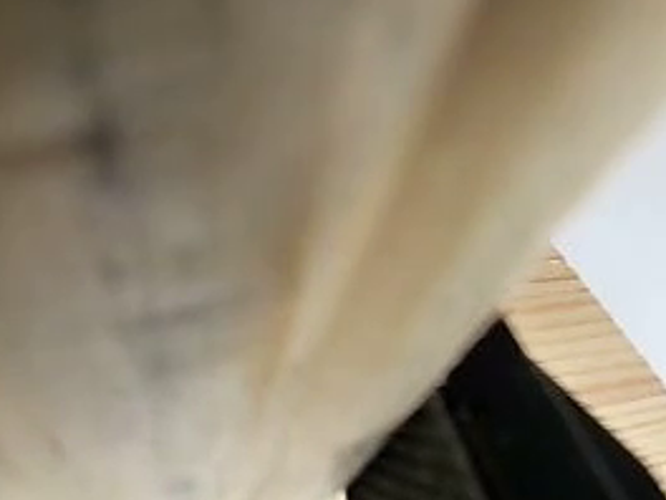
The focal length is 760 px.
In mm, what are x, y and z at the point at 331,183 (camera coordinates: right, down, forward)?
(0, -5, 53)

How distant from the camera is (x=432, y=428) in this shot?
0.068 m

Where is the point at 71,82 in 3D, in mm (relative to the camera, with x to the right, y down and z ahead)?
(-15, -10, 43)

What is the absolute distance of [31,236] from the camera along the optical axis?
4.8 cm

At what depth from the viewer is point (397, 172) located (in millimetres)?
55

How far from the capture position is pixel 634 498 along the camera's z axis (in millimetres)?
64

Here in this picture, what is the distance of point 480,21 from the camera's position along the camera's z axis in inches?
1.98

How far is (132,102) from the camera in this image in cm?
4.5

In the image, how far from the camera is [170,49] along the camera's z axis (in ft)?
0.142

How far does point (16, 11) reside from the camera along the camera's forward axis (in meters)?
0.039

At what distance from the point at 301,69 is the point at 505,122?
17 mm

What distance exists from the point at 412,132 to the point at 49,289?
2.7 cm

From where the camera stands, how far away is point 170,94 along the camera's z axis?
4.5cm

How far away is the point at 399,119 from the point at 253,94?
11 mm

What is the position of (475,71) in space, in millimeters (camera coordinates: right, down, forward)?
(9, -12, 53)
